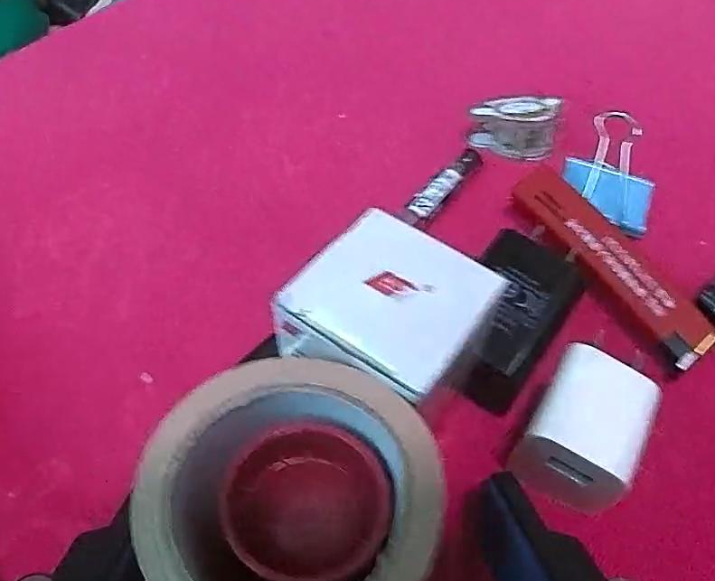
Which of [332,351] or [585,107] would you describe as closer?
[332,351]

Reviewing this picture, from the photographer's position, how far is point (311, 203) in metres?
0.18

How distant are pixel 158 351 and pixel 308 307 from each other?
68 millimetres

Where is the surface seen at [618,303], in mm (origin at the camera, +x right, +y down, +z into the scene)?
(75, 2, 147)

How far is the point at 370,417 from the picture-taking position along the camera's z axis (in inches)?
3.44

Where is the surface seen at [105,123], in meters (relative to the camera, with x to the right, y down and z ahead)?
(-0.105, -0.073, 0.211)

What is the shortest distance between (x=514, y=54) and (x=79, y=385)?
241 mm

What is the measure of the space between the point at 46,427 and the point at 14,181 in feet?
0.38

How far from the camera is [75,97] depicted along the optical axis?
0.738 ft

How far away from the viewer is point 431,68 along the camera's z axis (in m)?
0.24

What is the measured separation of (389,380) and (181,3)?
0.29 m

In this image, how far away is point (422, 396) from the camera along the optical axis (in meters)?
0.09

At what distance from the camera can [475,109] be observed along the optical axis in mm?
198

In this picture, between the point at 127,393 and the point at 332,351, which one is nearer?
the point at 332,351

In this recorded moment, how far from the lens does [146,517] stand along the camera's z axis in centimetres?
7.5

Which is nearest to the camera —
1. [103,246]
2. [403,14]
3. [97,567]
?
[97,567]

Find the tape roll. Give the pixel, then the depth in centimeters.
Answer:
[286,511], 8.8 centimeters

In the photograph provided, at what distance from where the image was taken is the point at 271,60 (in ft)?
0.79
